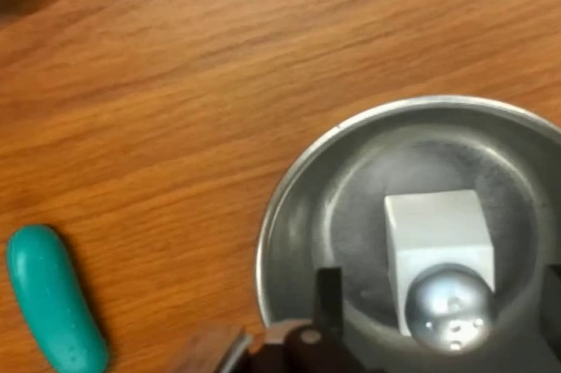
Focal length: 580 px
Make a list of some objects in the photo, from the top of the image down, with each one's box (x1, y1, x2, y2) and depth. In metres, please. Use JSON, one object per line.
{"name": "white block", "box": [384, 190, 494, 336], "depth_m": 0.194}
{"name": "silver ball", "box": [405, 265, 494, 353], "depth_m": 0.171}

